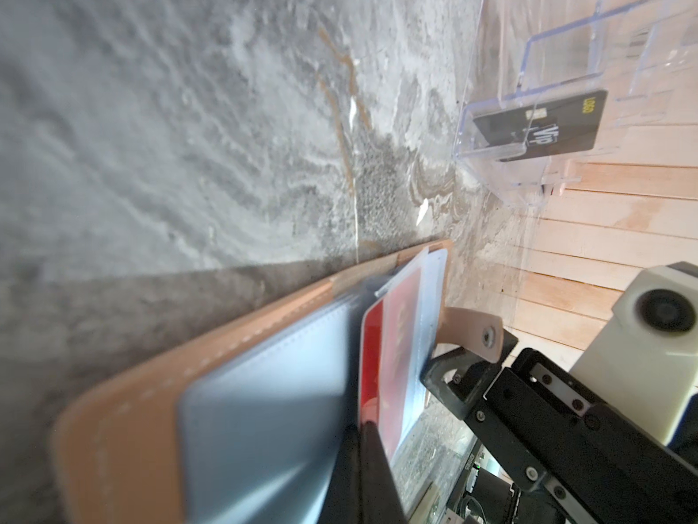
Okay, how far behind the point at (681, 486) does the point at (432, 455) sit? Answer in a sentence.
How much farther the point at (432, 455) is than the point at (681, 486) from the camera: 129 millimeters.

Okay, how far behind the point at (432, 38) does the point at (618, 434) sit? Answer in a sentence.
How much farther the point at (618, 434) is than the point at (432, 38) from the camera: 31 millimeters.

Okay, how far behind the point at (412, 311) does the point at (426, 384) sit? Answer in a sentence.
How much farther the point at (426, 384) is than the point at (412, 311) from the camera: 27 millimeters.

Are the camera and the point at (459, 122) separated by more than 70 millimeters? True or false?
True.

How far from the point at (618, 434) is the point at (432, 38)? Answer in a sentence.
From the point at (432, 38) to the point at (618, 434) it is 188 millimeters.

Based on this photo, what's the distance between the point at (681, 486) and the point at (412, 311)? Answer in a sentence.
From the point at (681, 486) to the point at (412, 311) it is 136 millimeters.

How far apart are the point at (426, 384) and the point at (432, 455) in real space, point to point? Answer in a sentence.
Between the point at (426, 384) and the point at (432, 455), the distance is 134 millimeters.

